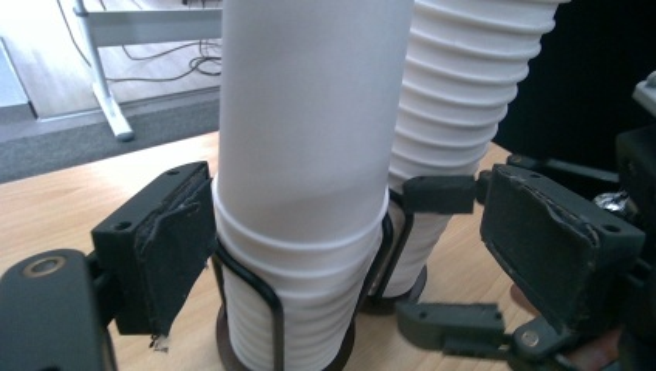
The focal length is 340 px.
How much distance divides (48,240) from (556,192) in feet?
1.221

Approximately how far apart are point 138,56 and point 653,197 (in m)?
2.378

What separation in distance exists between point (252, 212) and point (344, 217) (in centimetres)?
3.7

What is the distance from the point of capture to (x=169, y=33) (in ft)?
5.311

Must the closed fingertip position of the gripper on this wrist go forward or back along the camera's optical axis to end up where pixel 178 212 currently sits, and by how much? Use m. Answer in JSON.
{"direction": "back", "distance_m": 0.033}

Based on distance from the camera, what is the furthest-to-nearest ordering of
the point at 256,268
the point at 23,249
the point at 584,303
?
1. the point at 23,249
2. the point at 256,268
3. the point at 584,303

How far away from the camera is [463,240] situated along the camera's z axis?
377 mm

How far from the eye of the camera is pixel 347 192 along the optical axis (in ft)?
0.432

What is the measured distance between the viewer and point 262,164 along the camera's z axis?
12.3 centimetres

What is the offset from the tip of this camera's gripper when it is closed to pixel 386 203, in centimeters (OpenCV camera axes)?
(1.9, 0.7, 5.4)

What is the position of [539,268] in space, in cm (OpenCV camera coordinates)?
(5.0, 2.0, 8.0)

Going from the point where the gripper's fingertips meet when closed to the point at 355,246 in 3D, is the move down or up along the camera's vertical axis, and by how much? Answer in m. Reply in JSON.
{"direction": "down", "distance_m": 0.026}

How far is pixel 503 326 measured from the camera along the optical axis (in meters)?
0.122

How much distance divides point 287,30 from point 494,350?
13.5 centimetres

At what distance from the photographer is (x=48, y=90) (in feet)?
5.126

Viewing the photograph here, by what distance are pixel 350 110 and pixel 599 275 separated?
7.9cm

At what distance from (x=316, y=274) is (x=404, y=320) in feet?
0.139

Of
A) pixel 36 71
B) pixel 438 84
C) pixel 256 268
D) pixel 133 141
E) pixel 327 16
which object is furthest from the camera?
pixel 36 71

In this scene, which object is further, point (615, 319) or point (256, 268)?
point (256, 268)

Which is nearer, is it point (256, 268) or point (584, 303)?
point (584, 303)

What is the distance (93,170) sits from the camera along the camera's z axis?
0.368 m

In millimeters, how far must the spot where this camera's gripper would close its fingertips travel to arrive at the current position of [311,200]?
24

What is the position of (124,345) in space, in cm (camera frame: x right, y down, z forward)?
(-14.6, 11.5, 23.9)

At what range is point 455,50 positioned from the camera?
16.0 cm

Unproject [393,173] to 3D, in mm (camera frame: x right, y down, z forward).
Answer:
(41, -7, 210)

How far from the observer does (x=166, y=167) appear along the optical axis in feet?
1.282
